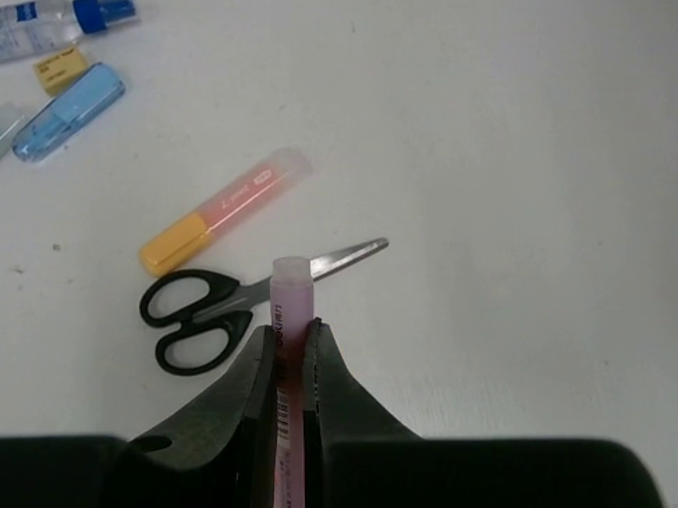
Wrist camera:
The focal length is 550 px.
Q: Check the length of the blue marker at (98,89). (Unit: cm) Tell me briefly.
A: It's about 8.4 cm long.
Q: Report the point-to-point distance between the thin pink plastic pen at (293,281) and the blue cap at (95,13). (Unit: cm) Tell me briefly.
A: Looks like 32.4 cm.
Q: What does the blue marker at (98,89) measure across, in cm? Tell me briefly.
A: 2.4 cm
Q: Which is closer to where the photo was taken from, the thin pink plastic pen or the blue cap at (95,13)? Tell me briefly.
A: The thin pink plastic pen.
